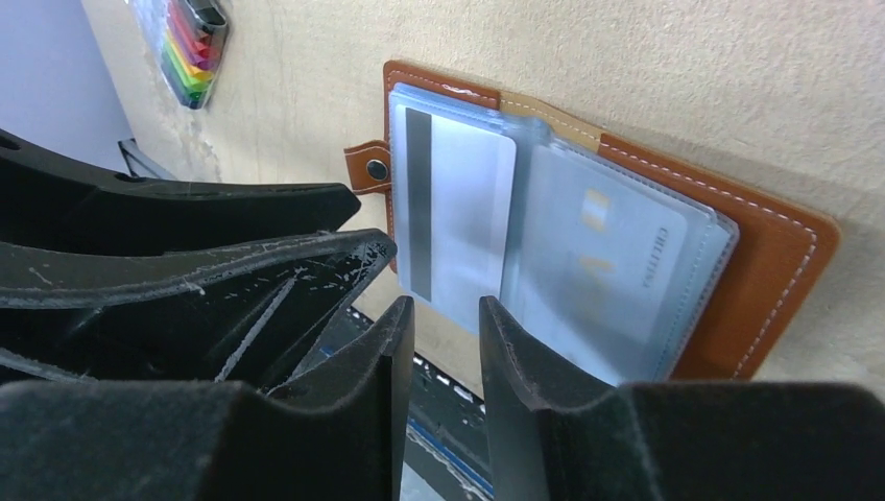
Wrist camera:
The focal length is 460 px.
Straight-line range from the fingertips to the brown leather bifold card holder at (785, 249): 9.4 cm.
